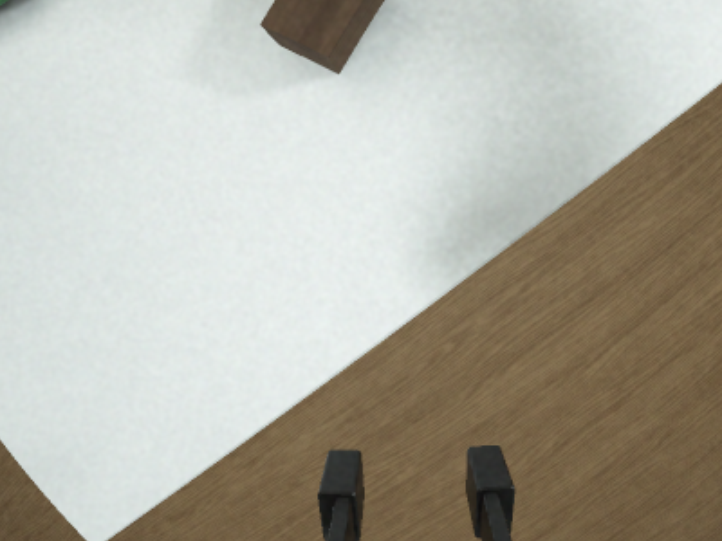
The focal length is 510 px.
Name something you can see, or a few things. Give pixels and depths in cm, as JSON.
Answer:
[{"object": "block", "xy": [327, 4], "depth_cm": 21.6}]

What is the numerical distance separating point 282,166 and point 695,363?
1.32 m

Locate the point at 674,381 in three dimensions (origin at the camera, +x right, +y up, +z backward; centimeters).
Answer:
(82.9, -29.2, -116.5)

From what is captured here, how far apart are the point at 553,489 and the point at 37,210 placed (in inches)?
53.60

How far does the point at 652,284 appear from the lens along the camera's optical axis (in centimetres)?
113.1

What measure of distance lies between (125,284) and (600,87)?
11.54 inches

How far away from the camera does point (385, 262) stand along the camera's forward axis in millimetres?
272

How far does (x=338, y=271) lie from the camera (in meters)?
0.28

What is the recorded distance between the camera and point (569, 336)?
3.845 feet

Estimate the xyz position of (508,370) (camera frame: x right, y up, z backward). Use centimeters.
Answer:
(35.7, -24.4, -119.9)

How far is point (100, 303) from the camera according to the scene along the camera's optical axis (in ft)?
0.96

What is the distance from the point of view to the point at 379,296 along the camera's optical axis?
275mm

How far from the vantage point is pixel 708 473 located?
1198mm

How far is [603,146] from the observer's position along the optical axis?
0.25 m
